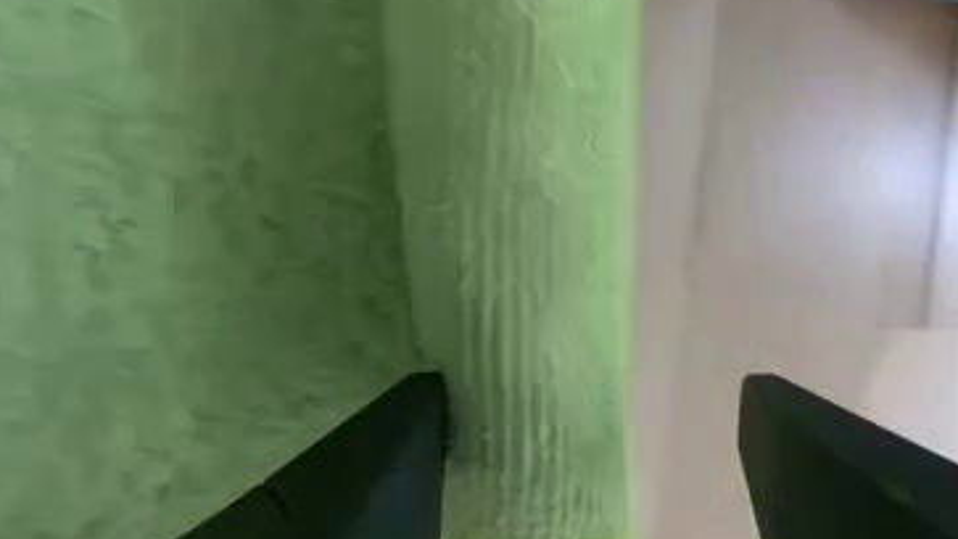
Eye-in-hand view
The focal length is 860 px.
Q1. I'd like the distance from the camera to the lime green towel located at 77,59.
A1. 9.7 cm

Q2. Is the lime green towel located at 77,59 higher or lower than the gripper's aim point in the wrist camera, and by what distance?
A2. 4.4 cm up

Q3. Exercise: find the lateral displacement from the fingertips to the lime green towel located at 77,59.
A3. 6.4 cm left

